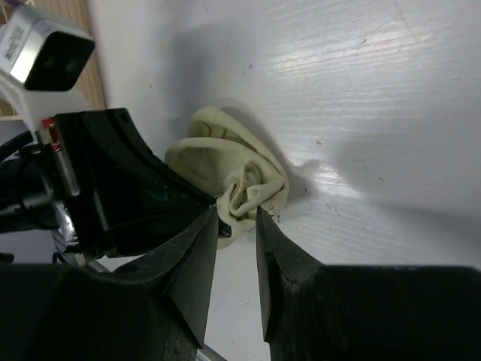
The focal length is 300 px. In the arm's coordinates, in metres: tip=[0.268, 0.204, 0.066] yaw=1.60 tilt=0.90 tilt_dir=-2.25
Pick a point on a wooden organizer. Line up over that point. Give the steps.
Wooden organizer: at (92, 82)
Where the gripper would land: (300, 186)
Offset right in the image ≈ -0.266 m
Offset up in the image ≈ 0.061 m
Image right, in the arm's axes = (cos(yaw), sin(yaw)) = (cos(1.60), sin(1.60)) = (-0.029, 1.000)
Image up, in the arm's axes = (-sin(yaw), cos(yaw)) = (-1.000, -0.029)
Move = offset right * image right + offset up * image up = -0.266 * (-0.029, 1.000) + 0.061 * (-1.000, -0.029) = (-0.053, -0.268) m
Goal = tip + move = (0.268, 0.204) + (-0.053, -0.268) = (0.215, -0.064) m
Length of the move = sqrt((-0.053)^2 + (-0.268)^2) = 0.273 m
Lined up before moving (within 0.02 m)? 0.273 >= 0.02, so no
